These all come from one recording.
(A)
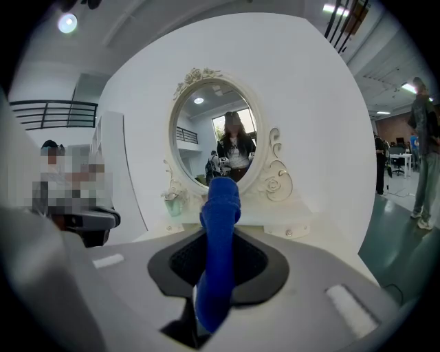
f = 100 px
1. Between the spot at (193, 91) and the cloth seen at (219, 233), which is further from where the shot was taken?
The spot at (193, 91).
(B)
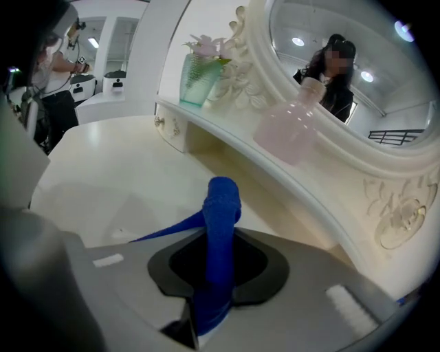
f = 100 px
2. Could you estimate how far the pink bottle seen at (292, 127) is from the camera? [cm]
9.8 cm.
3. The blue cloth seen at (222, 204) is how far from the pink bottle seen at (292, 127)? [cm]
11.3 cm.
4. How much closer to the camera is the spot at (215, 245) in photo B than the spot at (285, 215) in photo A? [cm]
25.5 cm.
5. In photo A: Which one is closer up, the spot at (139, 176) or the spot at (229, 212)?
The spot at (229, 212).
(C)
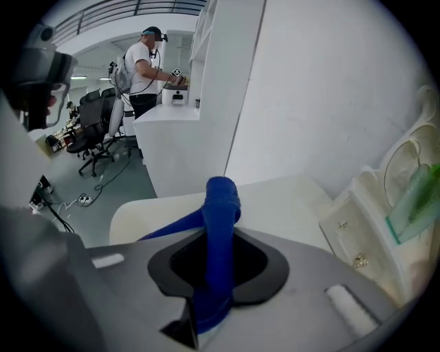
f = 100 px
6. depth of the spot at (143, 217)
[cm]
11.0 cm.
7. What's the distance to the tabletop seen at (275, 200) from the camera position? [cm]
17.1 cm.
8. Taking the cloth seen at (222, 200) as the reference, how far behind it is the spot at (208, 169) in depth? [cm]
70.0 cm.
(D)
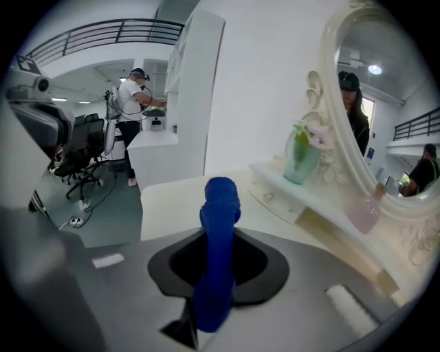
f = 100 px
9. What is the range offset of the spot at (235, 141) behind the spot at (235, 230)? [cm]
49.4 cm.
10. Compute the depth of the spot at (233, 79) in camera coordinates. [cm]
48.8 cm.
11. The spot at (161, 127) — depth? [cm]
149.2 cm.
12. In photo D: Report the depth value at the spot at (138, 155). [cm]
61.4 cm.
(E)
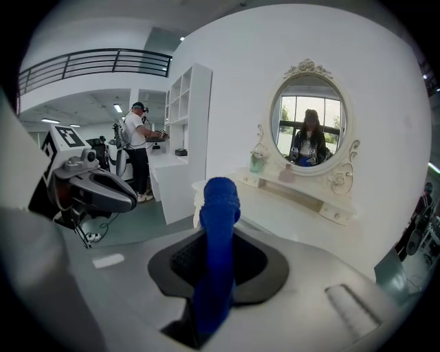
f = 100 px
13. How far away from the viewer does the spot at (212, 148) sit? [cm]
118.3 cm.
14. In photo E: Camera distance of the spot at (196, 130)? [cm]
109.3 cm.
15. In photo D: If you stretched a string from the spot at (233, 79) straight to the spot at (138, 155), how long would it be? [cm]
78.6 cm.
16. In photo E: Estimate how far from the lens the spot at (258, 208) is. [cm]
45.9 cm.
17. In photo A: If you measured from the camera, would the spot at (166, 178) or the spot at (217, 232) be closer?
The spot at (217, 232).
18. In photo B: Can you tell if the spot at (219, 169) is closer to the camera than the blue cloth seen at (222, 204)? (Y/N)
N.
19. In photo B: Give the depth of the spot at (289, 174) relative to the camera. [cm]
9.6 cm.
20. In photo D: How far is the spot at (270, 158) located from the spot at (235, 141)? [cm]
24.3 cm.
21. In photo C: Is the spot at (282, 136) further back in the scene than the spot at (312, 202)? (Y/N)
Y.
